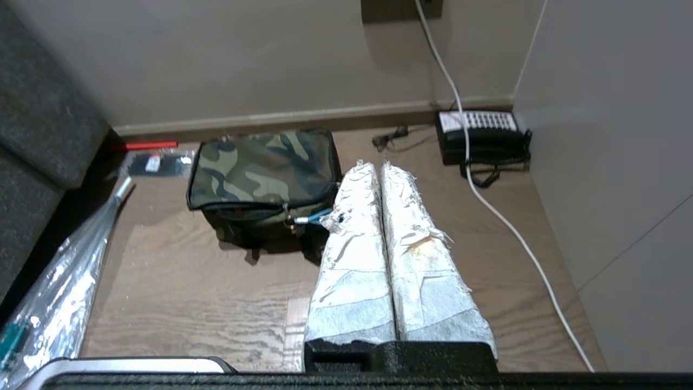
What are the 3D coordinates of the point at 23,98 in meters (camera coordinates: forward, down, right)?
(0.734, -0.210, -0.688)

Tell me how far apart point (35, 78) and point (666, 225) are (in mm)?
1205

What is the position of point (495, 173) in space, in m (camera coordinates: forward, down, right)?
(0.880, -0.062, 0.373)

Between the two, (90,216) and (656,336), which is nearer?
(656,336)

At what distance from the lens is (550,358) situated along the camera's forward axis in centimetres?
63.9

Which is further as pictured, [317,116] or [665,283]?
[317,116]

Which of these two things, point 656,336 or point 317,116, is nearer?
point 656,336

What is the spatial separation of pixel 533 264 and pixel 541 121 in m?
0.33

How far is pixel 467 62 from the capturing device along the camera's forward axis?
2.800ft

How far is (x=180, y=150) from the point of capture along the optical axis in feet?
3.42

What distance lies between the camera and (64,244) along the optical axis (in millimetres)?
861

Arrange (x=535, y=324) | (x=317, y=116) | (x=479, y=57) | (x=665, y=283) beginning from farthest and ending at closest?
(x=317, y=116) → (x=479, y=57) → (x=535, y=324) → (x=665, y=283)

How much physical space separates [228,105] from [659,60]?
0.90 meters

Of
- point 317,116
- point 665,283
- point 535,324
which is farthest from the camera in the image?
point 317,116

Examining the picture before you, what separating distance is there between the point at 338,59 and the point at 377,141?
9.86 inches

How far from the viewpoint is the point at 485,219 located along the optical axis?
32.06 inches

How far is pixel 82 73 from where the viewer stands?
87.2cm

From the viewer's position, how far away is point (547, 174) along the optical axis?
791mm

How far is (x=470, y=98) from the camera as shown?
3.098ft

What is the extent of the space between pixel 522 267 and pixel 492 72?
19.15 inches

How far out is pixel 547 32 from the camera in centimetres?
74.4

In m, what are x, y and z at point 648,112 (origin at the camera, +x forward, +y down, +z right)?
(0.499, -0.124, 0.434)

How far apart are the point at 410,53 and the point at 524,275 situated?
1.854 feet
